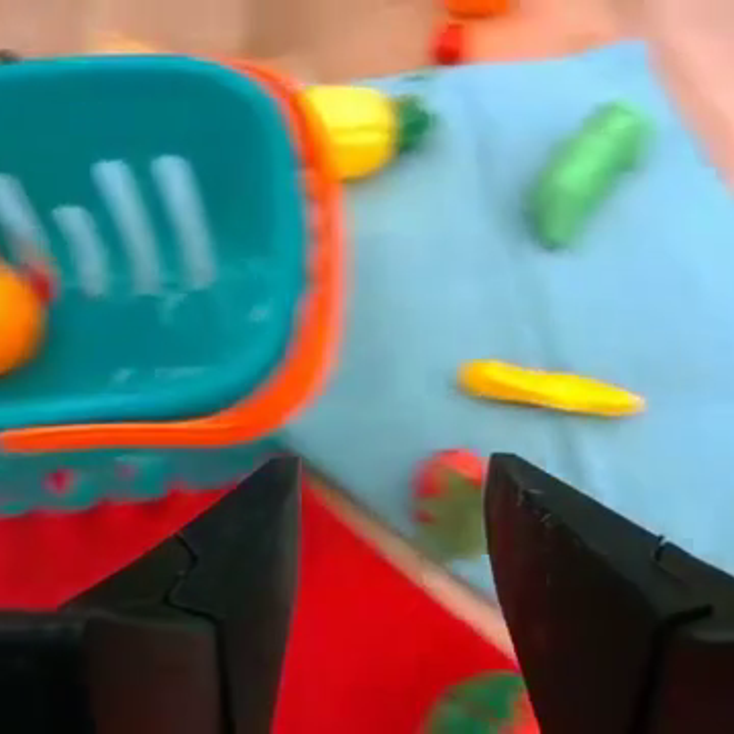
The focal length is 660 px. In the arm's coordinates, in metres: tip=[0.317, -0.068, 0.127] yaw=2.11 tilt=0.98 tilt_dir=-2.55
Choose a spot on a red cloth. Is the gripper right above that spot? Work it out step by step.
Red cloth: pixel (384, 649)
Where the gripper would land: (386, 670)
Gap right in the picture ≈ 0.000 m
Gap up in the picture ≈ 0.006 m
Picture right, in the arm's axes = (cos(yaw), sin(yaw)) = (cos(2.11), sin(2.11)) = (-0.513, 0.858)
Picture up, in the arm's axes = (-sin(yaw), cos(yaw)) = (-0.858, -0.513)
Move = gap right × picture right + gap up × picture up = 0.000 × (-0.513, 0.858) + 0.006 × (-0.858, -0.513) = (-0.005, -0.003) m
New position = tip + move = (0.317, -0.068) + (-0.005, -0.003) = (0.312, -0.071) m
Distance to move = √((-0.005)² + (-0.003)²) = 0.006 m
Lined up (within 0.02 m)? 0.006 < 0.02, so yes
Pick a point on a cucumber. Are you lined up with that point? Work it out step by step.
Cucumber: pixel (600, 151)
Where the gripper would land: (386, 670)
Gap right in the picture ≈ 0.112 m
Gap up in the picture ≈ 0.216 m
Picture right, in the arm's axes = (cos(yaw), sin(yaw)) = (cos(2.11), sin(2.11)) = (-0.513, 0.858)
Picture up, in the arm's axes = (-sin(yaw), cos(yaw)) = (-0.858, -0.513)
Move = gap right × picture right + gap up × picture up = 0.112 × (-0.513, 0.858) + 0.216 × (-0.858, -0.513) = (-0.243, -0.015) m
New position = tip + move = (0.317, -0.068) + (-0.243, -0.015) = (0.074, -0.083) m
Distance to move = √((-0.243)² + (-0.015)²) = 0.243 m
Lined up (within 0.02 m)? 0.243 ≥ 0.02, so no
